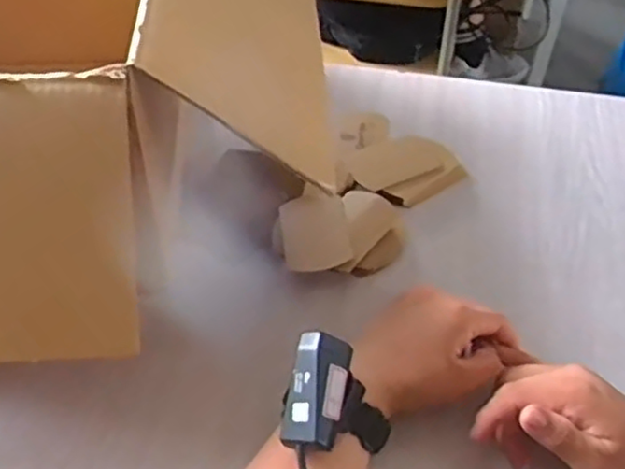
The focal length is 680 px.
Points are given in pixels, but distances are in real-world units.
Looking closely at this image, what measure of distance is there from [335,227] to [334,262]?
0.041 m

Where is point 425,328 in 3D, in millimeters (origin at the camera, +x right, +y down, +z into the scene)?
(78, 65, 472)

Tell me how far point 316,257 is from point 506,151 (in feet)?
0.870

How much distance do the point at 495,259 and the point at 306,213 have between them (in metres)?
0.178

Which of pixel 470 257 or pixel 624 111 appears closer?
pixel 470 257

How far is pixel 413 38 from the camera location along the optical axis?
4.624 ft

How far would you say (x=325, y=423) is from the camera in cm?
41.5

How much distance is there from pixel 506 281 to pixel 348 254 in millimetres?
143

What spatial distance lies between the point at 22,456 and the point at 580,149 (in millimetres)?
605

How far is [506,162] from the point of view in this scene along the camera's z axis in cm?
72.0

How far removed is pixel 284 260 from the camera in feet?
2.002

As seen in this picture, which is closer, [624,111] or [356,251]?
[356,251]

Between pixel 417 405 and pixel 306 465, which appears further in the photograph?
pixel 417 405

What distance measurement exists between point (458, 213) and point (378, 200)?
7.8 cm

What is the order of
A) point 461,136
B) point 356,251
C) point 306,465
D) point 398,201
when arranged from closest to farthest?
point 306,465, point 356,251, point 398,201, point 461,136

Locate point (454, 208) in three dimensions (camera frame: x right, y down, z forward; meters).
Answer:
(0.137, -0.025, 0.658)

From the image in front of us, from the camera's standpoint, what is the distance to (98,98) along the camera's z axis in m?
0.431

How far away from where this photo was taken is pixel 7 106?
42.7 cm

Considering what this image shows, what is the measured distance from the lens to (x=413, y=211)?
2.153 feet

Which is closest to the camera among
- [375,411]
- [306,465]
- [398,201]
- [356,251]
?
[306,465]

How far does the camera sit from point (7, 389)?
511 millimetres

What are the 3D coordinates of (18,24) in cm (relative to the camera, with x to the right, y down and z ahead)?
(-34.0, -24.2, 78.8)

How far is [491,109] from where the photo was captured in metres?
0.784
